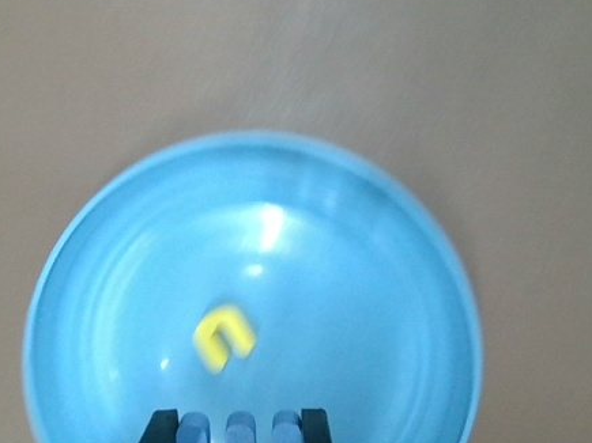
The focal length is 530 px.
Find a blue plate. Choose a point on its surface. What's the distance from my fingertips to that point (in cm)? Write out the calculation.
Where the fingertips would meet: pixel (239, 433), depth ≈ 16.4 cm
Blue plate: pixel (275, 226), depth ≈ 24.4 cm
Forward = object depth - fingertip depth = 24.4 - 16.4 = 8.0 cm
Right of the fingertips ≈ 1.2 cm
Down from the fingertips ≈ -6.7 cm
Distance = √(forward² + right² + down²) = √(8.0² + 1.2² + (-6.7)²) = 10.5 cm
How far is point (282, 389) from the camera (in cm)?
24.6
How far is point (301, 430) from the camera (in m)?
0.144
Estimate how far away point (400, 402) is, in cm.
24.3
